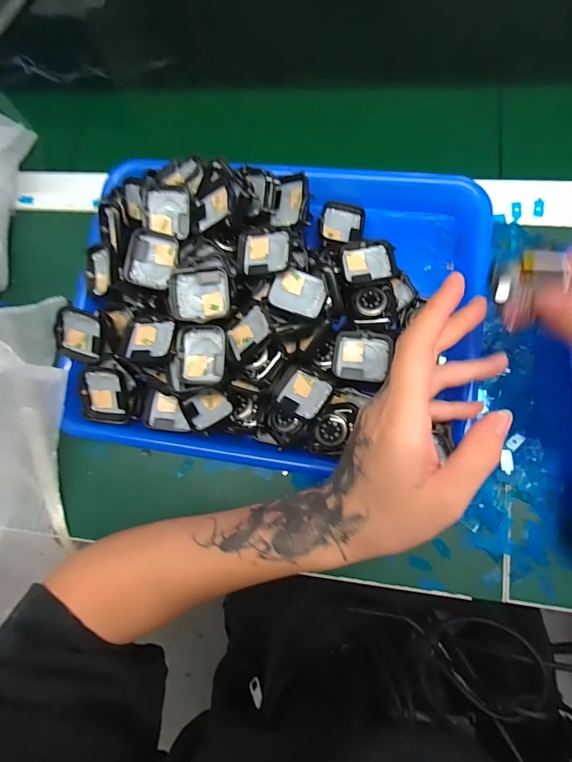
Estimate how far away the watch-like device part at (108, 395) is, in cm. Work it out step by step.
Endpoints: (104, 367), (104, 422)
Physical span: about 4.4 cm
Span in pixels = 422 - 367 = 55 px
Focal length: about 390 px
Depth = focal length * physical span / span in pixels = 390 * 4.4 / 55 = 31.2 cm
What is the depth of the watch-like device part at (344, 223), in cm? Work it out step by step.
Endpoints: (319, 223), (363, 223)
Physical span: about 3.8 cm
Span in pixels = 363 - 319 = 44 px
Depth = focal length * physical span / span in pixels = 390 * 3.8 / 44 = 33.7 cm
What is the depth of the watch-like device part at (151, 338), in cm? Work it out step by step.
Endpoints: (123, 340), (172, 340)
Physical span: about 3.7 cm
Span in pixels = 172 - 123 = 49 px
Depth = focal length * physical span / span in pixels = 390 * 3.7 / 49 = 29.4 cm
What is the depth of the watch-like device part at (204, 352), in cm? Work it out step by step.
Endpoints: (202, 326), (202, 386)
Physical span: about 4.4 cm
Span in pixels = 386 - 326 = 60 px
Depth = focal length * physical span / span in pixels = 390 * 4.4 / 60 = 28.6 cm
